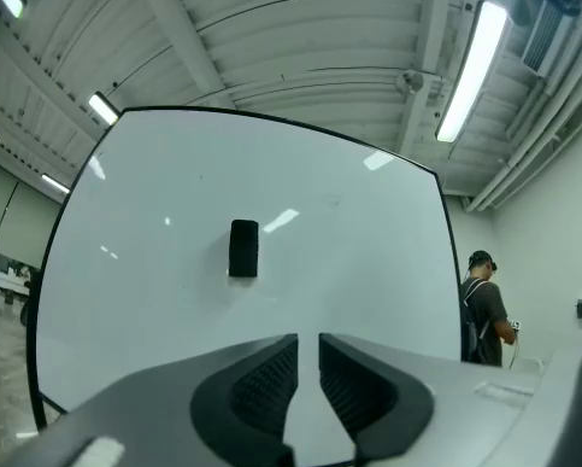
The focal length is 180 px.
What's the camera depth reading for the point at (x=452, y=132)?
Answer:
approx. 3.4 ft
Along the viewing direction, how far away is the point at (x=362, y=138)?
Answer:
approx. 5.3 ft
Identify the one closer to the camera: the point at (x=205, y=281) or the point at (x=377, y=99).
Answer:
the point at (x=205, y=281)
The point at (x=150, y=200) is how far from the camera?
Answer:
approx. 1.1 ft
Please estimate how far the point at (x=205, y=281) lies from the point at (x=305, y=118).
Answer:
approx. 5.6 ft
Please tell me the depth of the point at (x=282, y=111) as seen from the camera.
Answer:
approx. 5.0 ft
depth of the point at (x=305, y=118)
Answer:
approx. 5.1 ft
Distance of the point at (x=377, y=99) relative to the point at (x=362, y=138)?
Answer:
approx. 1.4 ft
